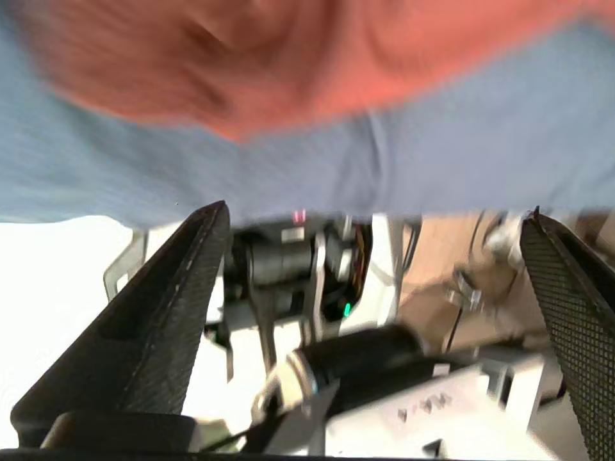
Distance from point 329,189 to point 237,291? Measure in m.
0.553

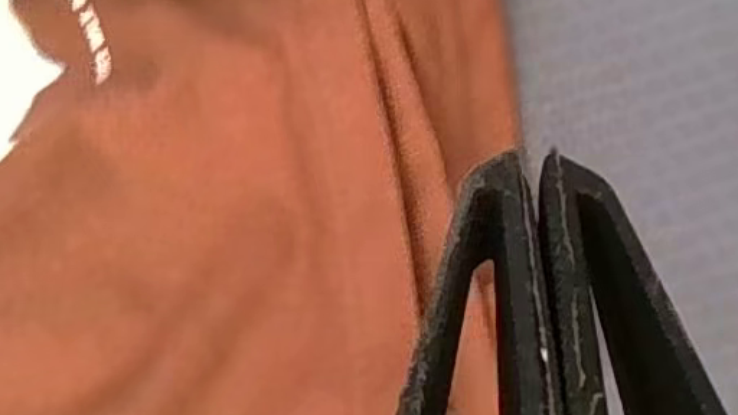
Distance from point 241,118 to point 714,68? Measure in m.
0.141

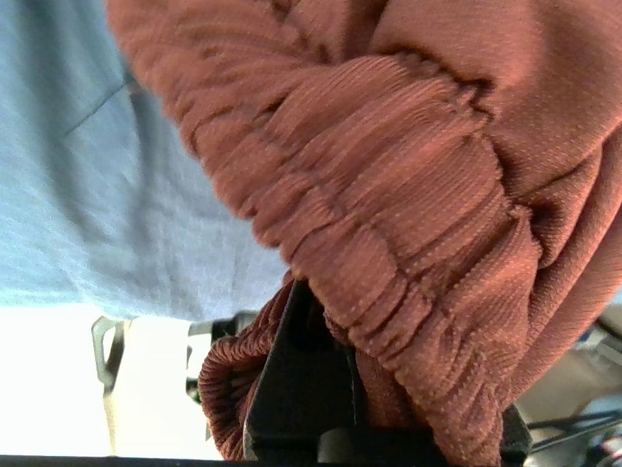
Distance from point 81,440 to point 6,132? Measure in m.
0.823

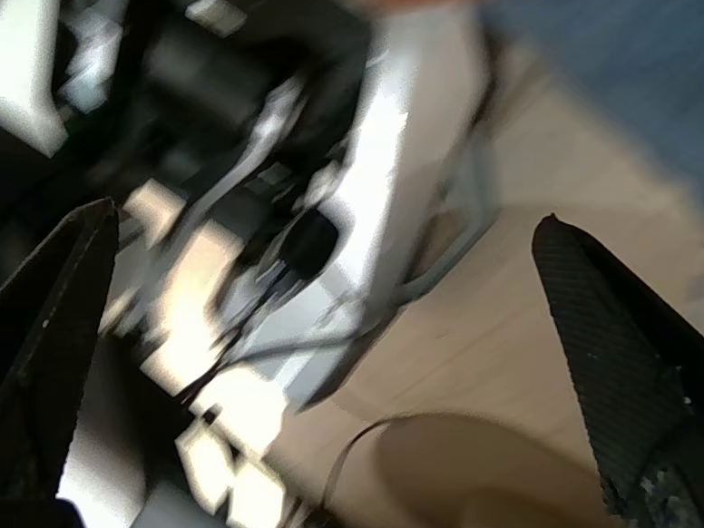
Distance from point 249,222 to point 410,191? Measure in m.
0.163

